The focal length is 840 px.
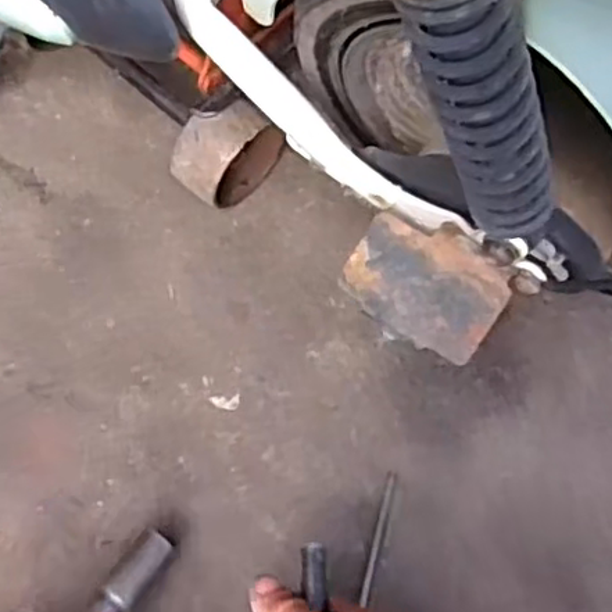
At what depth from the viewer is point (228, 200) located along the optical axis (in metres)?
0.691

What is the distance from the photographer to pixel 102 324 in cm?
65.3

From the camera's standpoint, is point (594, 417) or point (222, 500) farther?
point (594, 417)

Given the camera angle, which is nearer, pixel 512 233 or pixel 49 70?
pixel 512 233

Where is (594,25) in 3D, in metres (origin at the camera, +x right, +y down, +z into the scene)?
(0.107, -0.105, 0.312)

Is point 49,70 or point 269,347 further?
point 49,70

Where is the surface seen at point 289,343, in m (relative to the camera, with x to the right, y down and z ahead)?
(-0.014, 0.027, 0.657)

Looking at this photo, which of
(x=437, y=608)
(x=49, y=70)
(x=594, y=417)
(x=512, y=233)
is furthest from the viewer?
(x=49, y=70)

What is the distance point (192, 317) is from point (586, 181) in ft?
1.057

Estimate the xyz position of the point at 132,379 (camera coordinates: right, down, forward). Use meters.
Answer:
(-0.131, 0.054, 0.633)

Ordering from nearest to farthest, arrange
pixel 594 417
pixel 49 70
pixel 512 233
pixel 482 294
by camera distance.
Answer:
pixel 512 233 → pixel 482 294 → pixel 594 417 → pixel 49 70

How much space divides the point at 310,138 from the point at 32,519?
1.046 ft

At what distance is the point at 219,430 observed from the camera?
62.4cm

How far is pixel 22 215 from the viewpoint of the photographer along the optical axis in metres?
0.687

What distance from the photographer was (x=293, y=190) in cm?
73.0

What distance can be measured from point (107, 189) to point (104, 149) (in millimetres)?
41

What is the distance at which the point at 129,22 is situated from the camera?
47.9cm

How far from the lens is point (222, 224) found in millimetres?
700

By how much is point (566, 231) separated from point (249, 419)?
27.6 cm

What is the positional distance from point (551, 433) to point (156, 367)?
301 mm

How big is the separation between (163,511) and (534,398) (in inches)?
11.49

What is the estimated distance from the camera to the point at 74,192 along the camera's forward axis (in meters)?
0.703

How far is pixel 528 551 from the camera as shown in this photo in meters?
0.620
